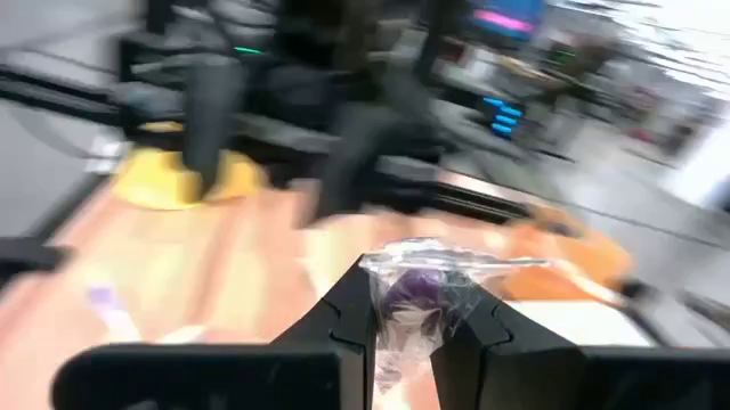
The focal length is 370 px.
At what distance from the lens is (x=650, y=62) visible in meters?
3.995

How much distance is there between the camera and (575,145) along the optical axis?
14.923ft

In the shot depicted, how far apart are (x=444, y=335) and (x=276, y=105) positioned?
0.157 m

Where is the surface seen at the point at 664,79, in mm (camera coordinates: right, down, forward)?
(3340, -1427, 4101)

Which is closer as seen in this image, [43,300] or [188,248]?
[43,300]

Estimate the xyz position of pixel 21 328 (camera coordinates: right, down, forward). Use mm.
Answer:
(-242, 86, 259)

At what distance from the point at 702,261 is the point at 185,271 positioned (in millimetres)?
4803

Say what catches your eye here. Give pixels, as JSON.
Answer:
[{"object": "plastic-wrapped toothbrush", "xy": [419, 285]}]

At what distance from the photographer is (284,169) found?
218mm

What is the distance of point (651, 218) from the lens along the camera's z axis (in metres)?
4.121

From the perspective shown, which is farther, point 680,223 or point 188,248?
point 680,223

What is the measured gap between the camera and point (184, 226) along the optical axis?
1.311 ft

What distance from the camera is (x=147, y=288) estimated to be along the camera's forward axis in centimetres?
32.1

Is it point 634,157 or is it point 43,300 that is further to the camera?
point 634,157

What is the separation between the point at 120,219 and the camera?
1.232ft

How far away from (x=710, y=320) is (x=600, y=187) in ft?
6.705

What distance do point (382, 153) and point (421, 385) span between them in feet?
0.796

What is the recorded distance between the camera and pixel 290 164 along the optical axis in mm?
212
